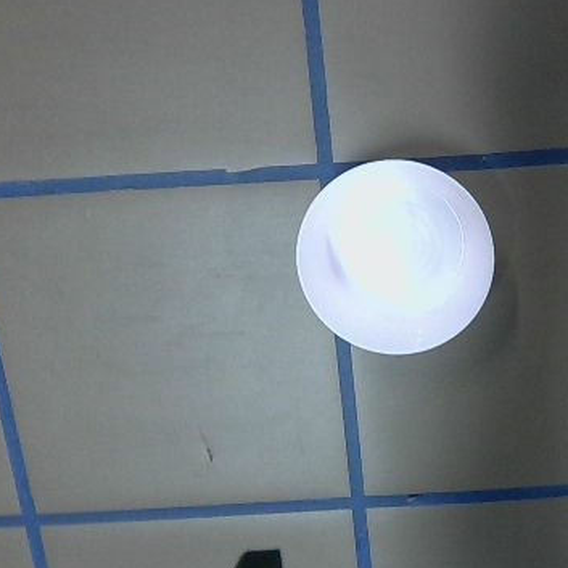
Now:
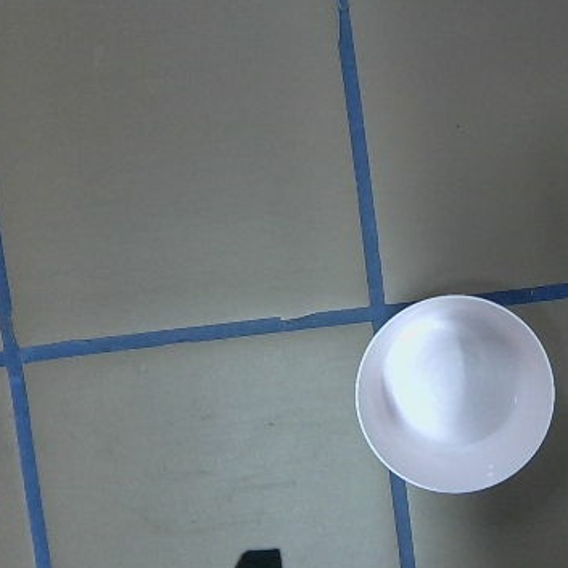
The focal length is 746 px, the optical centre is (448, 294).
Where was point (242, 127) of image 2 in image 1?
out of view
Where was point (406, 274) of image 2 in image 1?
[355, 132]
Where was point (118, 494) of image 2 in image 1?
[70, 334]
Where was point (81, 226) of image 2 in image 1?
[18, 61]
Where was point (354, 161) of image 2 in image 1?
[304, 7]
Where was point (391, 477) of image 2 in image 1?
[334, 334]
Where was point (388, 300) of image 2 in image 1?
[336, 158]
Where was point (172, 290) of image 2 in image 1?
[116, 135]
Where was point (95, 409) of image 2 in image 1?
[43, 251]
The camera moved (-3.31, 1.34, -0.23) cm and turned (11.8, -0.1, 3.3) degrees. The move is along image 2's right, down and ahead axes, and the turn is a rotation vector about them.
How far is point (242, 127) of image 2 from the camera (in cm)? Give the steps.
Same point in image 1: out of view, so can't triangulate
Estimated depth ≈ 48.1 cm
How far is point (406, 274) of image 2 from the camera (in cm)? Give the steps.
Same point in image 1: (355, 132)
Lens distortion: small
Without the rotation = (355, 132) rotated by (-11.8, 0.1, -3.3) degrees = (354, 293)
Disparity in x = 354 − 406 = -52 px
Pixels from centre = 354 − 448 = -94 px
Depth = (focal length × move right − pixels from centre × move ahead) / disparity = (746 × (-3.31) − (-94) × (-0.23)) / (-52) = (-2469.26 − 21.62) / (-52) = -2490.88 / (-52) = 47.9 cm
